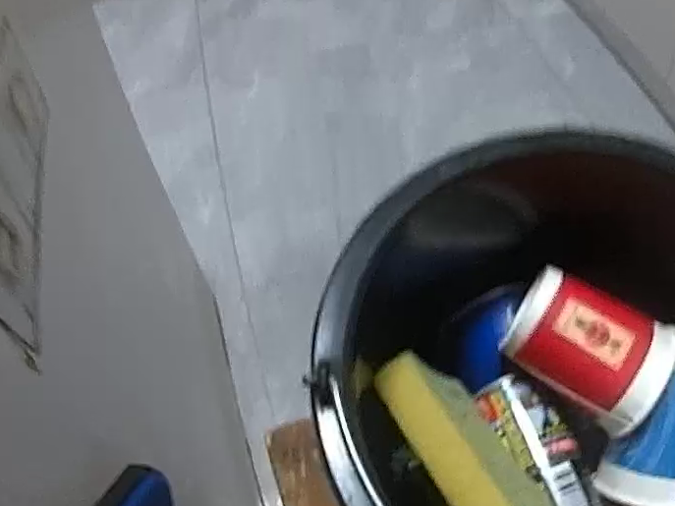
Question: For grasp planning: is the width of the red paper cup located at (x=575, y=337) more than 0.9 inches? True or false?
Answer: True

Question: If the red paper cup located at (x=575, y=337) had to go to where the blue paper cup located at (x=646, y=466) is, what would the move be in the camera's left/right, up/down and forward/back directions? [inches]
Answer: Right 2 inches; down 3 inches; forward 0 inches

